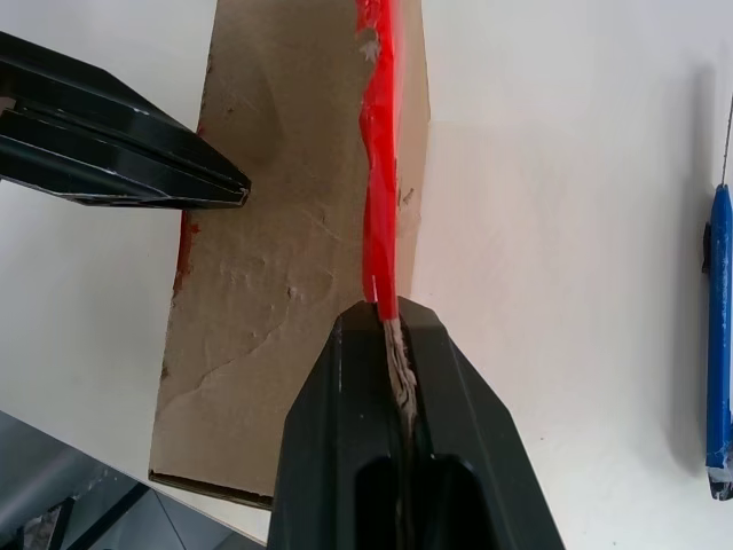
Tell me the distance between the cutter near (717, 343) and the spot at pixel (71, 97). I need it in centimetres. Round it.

About 20 centimetres.

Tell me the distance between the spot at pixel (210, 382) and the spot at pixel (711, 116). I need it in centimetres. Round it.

About 21 centimetres.

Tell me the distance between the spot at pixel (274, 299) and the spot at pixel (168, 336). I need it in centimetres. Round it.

About 3 centimetres.

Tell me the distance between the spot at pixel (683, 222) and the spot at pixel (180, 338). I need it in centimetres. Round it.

About 19 centimetres.

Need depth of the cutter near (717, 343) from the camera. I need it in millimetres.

About 152 millimetres.

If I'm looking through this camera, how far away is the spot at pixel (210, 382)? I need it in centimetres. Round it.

About 11 centimetres.

